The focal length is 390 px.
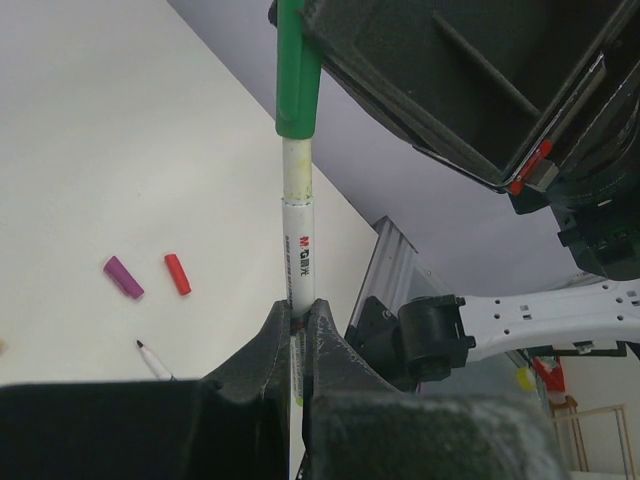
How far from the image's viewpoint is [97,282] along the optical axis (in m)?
0.331

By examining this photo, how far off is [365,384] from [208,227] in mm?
393

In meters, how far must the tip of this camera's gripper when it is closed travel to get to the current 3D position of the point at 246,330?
0.289

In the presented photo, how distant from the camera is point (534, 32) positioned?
118 mm

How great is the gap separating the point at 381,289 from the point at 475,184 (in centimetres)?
23.3

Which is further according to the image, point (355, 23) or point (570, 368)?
point (570, 368)

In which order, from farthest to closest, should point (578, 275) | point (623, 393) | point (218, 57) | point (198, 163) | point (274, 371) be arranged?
point (623, 393) > point (578, 275) > point (218, 57) > point (198, 163) > point (274, 371)

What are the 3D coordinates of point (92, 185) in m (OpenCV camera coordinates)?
(-0.220, -0.055, 0.365)

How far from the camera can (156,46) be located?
19.82 inches

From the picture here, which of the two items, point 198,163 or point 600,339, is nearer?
point 600,339

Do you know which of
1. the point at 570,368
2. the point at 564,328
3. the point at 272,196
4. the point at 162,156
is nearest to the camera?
the point at 564,328

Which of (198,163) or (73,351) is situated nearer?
(73,351)

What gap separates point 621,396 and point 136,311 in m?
2.483

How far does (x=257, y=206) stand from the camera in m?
0.512

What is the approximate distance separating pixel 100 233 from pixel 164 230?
0.203 ft

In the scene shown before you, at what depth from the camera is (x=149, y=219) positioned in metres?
0.392

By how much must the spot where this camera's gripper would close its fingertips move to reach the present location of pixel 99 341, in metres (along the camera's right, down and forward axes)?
(-0.175, 0.055, 0.164)

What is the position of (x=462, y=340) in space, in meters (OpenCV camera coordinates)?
(0.146, 0.103, 0.412)

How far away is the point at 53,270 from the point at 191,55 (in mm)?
374

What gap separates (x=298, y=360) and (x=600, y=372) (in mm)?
2679

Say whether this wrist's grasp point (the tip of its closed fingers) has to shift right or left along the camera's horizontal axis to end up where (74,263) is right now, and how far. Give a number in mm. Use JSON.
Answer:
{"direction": "left", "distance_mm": 203}

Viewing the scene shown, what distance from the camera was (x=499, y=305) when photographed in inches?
16.67

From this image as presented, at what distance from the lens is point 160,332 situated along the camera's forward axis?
1.152 ft

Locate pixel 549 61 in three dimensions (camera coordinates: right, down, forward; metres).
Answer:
(0.070, -0.057, 0.121)

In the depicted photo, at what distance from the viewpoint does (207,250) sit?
426 mm

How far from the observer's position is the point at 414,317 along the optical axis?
0.442m

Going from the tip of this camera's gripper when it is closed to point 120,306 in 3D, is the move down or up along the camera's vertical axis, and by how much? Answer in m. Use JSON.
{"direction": "down", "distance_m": 0.030}
